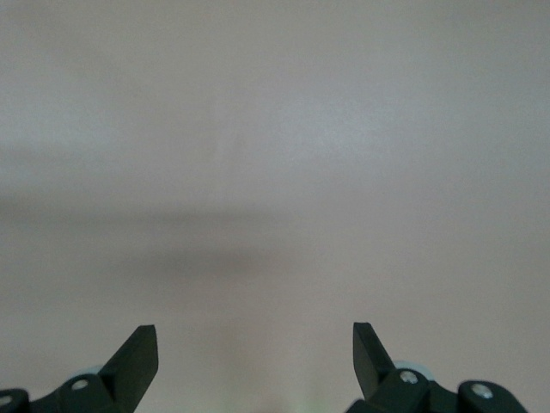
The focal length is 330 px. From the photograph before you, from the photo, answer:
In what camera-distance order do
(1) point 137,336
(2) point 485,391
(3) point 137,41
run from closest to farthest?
(2) point 485,391
(1) point 137,336
(3) point 137,41

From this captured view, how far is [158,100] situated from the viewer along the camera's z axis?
62.7 centimetres

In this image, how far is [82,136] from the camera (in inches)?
25.10

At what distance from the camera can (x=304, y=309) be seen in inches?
26.47

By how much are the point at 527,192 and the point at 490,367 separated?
365mm

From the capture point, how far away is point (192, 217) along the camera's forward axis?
2.142ft

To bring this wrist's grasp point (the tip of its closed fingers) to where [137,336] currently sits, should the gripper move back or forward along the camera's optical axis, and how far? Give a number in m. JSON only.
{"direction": "back", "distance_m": 0.028}

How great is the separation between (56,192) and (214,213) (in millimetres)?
317

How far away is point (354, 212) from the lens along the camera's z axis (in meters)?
0.65

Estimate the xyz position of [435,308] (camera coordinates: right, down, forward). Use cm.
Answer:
(31.9, 20.3, 66.6)

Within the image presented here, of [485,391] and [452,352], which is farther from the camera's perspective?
[452,352]

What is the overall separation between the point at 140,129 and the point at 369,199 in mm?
461

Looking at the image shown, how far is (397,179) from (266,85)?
1.001 feet

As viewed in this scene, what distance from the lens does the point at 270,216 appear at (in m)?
0.65

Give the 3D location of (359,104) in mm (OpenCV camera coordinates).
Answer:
(155, -194, 623)

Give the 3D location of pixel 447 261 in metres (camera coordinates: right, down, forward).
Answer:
(0.337, 0.105, 0.654)

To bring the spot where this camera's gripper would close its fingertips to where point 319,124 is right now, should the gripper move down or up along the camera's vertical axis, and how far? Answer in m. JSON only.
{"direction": "up", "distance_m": 0.217}

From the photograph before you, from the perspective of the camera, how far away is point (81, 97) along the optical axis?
629 mm

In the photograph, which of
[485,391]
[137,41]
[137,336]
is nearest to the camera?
[485,391]

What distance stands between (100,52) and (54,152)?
212 millimetres

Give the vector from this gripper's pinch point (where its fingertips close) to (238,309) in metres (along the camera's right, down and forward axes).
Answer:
(-0.068, 0.146, 0.511)

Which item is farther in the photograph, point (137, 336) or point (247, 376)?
point (247, 376)

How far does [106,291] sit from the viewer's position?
0.67 m

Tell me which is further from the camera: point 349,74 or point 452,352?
point 452,352

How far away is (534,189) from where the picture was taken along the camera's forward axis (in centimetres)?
63.4

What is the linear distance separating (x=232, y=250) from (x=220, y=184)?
0.13 metres

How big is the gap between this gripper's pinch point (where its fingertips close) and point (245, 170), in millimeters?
497
